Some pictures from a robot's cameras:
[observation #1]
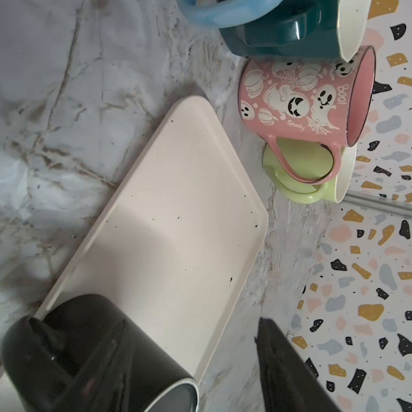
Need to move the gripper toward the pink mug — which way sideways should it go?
right
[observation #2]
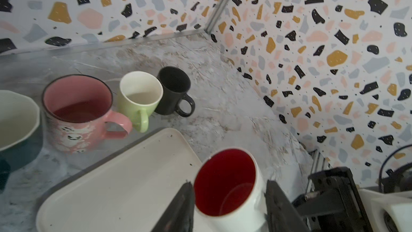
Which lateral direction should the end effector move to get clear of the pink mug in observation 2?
right
